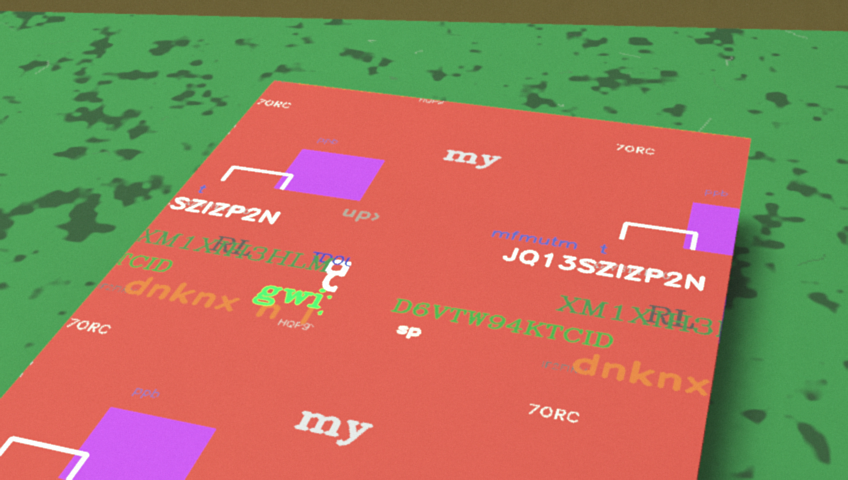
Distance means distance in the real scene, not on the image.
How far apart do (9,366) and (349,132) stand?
9.1 centimetres

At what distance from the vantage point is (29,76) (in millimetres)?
358

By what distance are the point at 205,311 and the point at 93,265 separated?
6.6cm

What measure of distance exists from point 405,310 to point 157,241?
57mm

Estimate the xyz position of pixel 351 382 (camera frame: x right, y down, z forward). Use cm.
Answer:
(-1.3, 2.5, 20.6)

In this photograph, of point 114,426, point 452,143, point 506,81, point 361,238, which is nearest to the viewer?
point 114,426

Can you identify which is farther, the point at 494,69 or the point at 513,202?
the point at 494,69

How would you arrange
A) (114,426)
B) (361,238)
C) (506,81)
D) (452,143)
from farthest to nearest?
1. (506,81)
2. (452,143)
3. (361,238)
4. (114,426)

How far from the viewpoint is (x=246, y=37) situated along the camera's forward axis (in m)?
0.38

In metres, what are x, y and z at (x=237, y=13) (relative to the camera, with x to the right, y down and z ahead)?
(-0.359, -0.436, 2.278)

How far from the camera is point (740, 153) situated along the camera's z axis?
0.26m

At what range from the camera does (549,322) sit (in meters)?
0.22

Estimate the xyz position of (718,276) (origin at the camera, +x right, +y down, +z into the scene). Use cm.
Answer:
(5.7, 0.7, 22.8)

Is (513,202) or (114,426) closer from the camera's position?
(114,426)

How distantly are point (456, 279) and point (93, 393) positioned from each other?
71 mm

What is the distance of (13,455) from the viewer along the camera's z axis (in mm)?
194

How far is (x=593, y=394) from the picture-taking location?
202mm

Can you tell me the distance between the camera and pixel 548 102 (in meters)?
0.34

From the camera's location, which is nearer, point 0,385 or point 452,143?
point 0,385

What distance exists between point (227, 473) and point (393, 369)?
3.6 centimetres

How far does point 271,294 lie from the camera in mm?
227

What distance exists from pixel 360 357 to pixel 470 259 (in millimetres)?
35

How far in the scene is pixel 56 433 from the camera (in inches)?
7.80
